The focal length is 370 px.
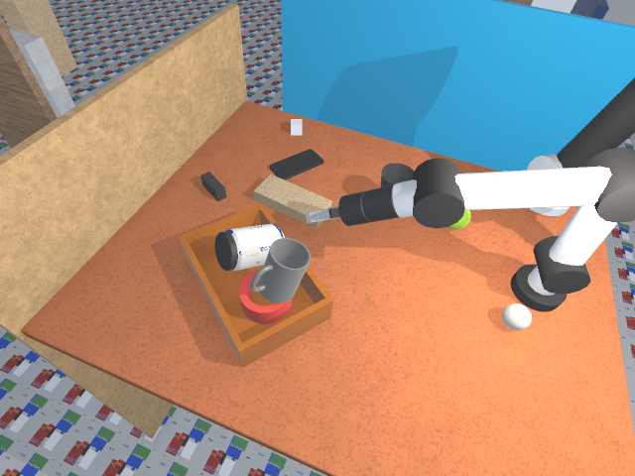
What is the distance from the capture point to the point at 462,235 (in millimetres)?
949

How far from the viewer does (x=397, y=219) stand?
0.970 m

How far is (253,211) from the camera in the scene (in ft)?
2.820

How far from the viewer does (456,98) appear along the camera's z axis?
1.354 meters

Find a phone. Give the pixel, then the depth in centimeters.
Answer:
[296, 164], 107.3 centimeters

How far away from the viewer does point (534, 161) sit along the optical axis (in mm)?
988

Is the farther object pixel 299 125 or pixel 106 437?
pixel 106 437

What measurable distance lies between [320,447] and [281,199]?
55.7 cm

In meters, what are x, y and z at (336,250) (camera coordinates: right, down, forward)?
(0.046, 0.030, 0.895)

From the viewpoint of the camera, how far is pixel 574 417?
68.3 cm

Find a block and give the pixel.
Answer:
(213, 186)

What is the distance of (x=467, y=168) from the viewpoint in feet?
3.681

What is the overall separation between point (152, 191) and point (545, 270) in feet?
3.058

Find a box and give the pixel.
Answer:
(290,199)

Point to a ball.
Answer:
[517,316]

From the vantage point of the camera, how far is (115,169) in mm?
823

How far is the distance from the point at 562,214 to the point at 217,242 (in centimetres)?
90.6

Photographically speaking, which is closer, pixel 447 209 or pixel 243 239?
pixel 447 209

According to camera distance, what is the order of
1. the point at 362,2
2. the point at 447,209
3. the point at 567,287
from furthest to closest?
the point at 362,2, the point at 567,287, the point at 447,209

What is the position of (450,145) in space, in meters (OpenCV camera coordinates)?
(0.535, -0.372, 1.494)

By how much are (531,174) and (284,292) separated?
1.534 feet
